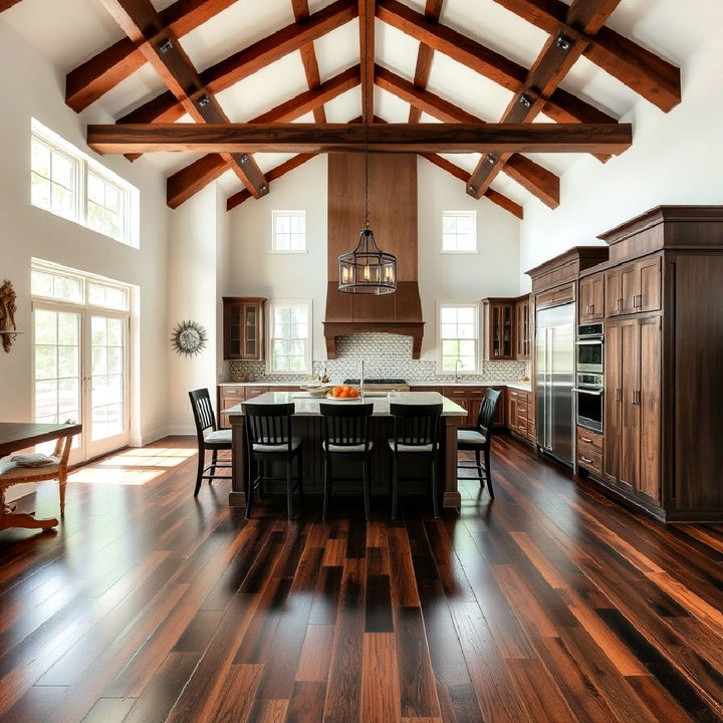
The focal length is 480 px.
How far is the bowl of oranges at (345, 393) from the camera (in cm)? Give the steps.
Edge pixels: (326, 393), (360, 393)
True span ≈ 31.6 cm
Apparent span = 360 - 326 = 34 px
Distance from the camera = focal length * true span / apparent span = 480 * 31.6 / 34 = 446.1 cm
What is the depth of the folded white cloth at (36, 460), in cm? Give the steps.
Edge pixels: (9, 460), (57, 460)
True span ≈ 36.8 cm
Apparent span = 57 - 9 = 48 px
Distance from the camera = focal length * true span / apparent span = 480 * 36.8 / 48 = 368.0 cm
